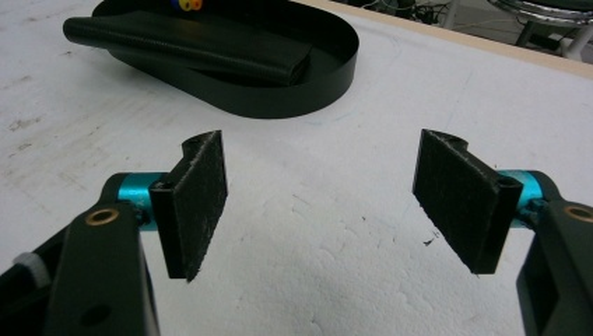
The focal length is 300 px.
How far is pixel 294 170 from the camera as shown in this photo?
0.206 meters

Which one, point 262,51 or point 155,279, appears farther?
point 262,51

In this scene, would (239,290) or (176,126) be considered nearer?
(239,290)

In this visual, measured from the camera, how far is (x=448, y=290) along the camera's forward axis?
151mm

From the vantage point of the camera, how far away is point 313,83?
22.7cm

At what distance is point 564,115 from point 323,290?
0.815 feet

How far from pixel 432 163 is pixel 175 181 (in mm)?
78

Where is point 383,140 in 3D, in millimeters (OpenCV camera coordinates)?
(66, -21, 226)

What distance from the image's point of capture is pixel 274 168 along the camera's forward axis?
0.677 feet

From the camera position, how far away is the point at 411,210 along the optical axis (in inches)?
7.22

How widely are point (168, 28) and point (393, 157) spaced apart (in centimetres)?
21.3

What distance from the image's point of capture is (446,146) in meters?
0.092

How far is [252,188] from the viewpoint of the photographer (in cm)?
19.6

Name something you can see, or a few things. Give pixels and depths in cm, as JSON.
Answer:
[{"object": "tray wall", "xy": [280, 98], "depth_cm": 22.7}, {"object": "flattened roll", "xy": [189, 45], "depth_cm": 22.8}]

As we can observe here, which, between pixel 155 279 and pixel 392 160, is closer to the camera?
pixel 155 279

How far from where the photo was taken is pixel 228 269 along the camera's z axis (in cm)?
16.0

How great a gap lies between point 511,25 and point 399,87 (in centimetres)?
196.2

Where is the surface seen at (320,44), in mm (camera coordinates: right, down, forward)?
(27, -131, 318)
